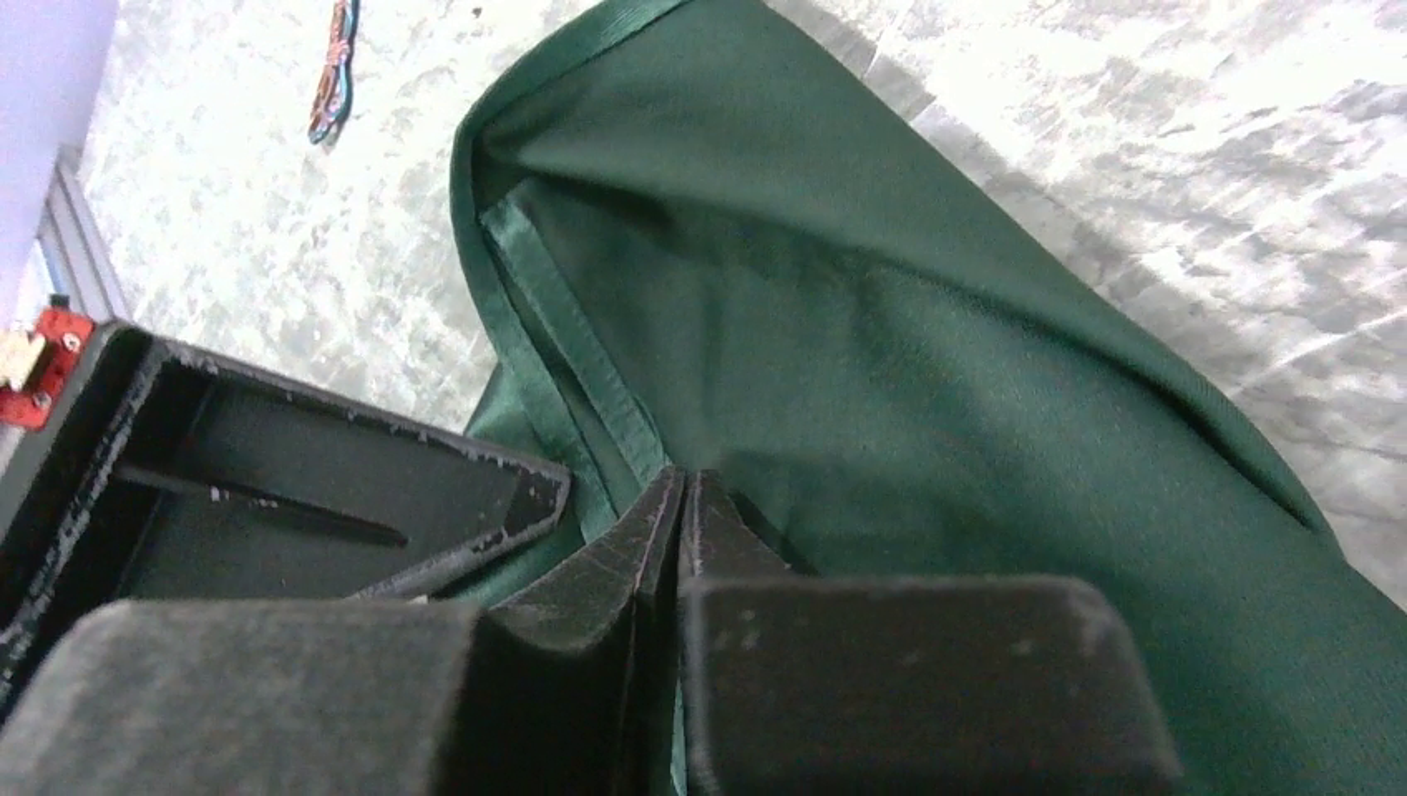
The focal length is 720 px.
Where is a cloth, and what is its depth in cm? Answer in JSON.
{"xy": [778, 314], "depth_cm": 15.4}
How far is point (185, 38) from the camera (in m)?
0.375
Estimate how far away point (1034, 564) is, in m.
0.120
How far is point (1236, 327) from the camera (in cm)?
10.7
